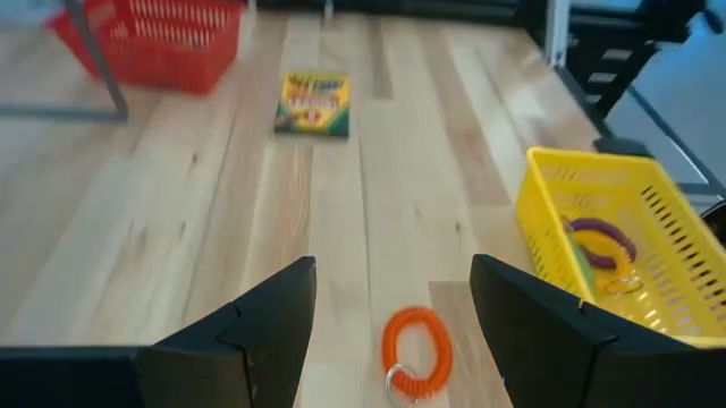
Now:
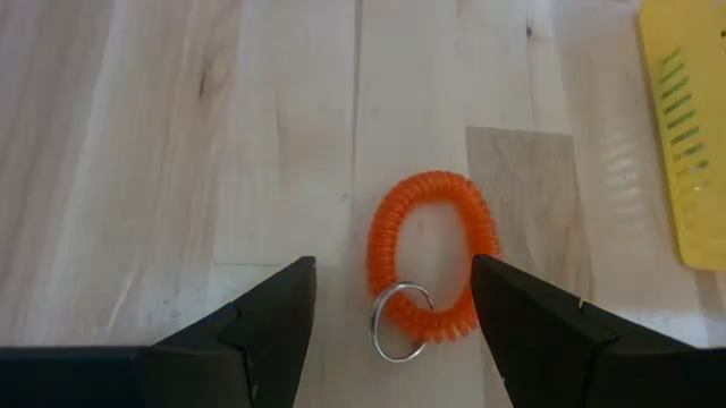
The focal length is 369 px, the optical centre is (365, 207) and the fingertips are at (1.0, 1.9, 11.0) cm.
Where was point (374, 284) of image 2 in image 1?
[386, 368]
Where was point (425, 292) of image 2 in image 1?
[414, 369]
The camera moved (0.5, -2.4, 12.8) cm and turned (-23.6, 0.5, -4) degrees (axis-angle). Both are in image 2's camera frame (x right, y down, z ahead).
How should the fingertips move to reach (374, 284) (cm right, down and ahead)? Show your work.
Same point in image 1: (386, 368)
Lens distortion: small
Without the rotation = (386, 368) rotated by (23.6, -0.5, 4) degrees = (376, 208)
Disparity in y = 208 - 284 = -76 px
Pixels from centre = 208 - 207 = 1 px
Depth = (focal length * move down - pixels from centre * move ahead) / disparity = (369 * (-2.4) - 1 * 12.8) / (-76) = (-885.6 - 12.8) / (-76) = -898.4 / (-76) = 11.8 cm
Right of the camera = (x - centre x) * depth / focal length = (374 - 365) * 11.8 / 369 = 0.3 cm
Down from the camera = (y - centre y) * depth / focal length = (284 - 207) * 11.8 / 369 = 2.5 cm
Offset = (right, down, depth) - fingertips = (0.3, 2.5, 11.8) - (1.0, 1.9, 11.0) = (-0.7, 0.6, 0.8) cm
Between the fingers? maybe
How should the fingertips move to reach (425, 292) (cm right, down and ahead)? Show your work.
Same point in image 1: (414, 369)
Lens distortion: small
Without the rotation = (414, 369) rotated by (23.6, -0.5, 4) degrees = (401, 210)
Disparity in y = 210 - 292 = -82 px
Pixels from centre = 210 - 207 = 3 px
Depth = (focal length * move down - pixels from centre * move ahead) / disparity = (369 * (-2.4) - 3 * 12.8) / (-82) = (-885.6 - 38.4) / (-82) = -924 / (-82) = 11.3 cm
Right of the camera = (x - centre x) * depth / focal length = (425 - 365) * 11.3 / 369 = 1.8 cm
Down from the camera = (y - centre y) * depth / focal length = (292 - 207) * 11.3 / 369 = 2.6 cm
Offset = (right, down, depth) - fingertips = (1.8, 2.6, 11.3) - (1.0, 1.9, 11.0) = (0.8, 0.7, 0.3) cm
Between the fingers? yes
